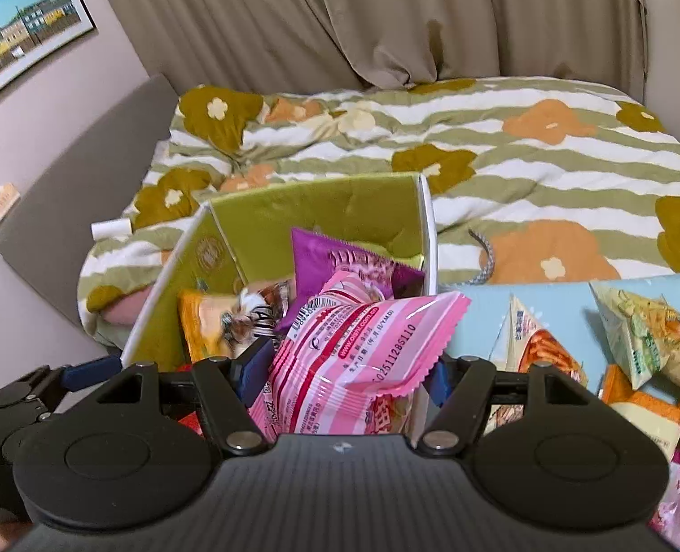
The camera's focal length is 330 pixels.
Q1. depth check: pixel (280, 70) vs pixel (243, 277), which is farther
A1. Pixel (280, 70).

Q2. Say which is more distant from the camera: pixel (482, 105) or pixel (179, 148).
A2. Pixel (179, 148).

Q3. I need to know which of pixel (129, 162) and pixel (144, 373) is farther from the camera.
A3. Pixel (129, 162).

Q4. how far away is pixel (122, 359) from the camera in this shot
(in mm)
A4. 249 mm.

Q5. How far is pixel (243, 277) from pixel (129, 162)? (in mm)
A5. 1065 mm.

